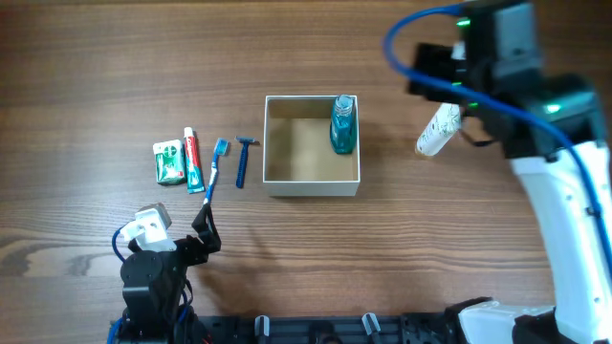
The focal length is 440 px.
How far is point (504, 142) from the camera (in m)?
0.421
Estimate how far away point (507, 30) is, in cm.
40.4
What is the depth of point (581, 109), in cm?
37.8
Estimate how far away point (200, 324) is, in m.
0.734
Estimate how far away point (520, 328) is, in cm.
46.5
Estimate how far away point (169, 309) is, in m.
0.637
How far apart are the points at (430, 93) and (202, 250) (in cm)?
43.3
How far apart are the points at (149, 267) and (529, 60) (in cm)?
51.8
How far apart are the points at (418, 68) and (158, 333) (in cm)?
49.9
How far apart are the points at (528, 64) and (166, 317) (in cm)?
54.9
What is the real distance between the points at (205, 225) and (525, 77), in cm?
50.4
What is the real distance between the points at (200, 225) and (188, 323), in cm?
15.5
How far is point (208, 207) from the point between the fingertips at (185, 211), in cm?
5.2
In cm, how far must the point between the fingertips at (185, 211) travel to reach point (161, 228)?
5.3
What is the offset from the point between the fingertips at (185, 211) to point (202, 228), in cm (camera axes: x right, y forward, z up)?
5.0, -8.1, -2.1
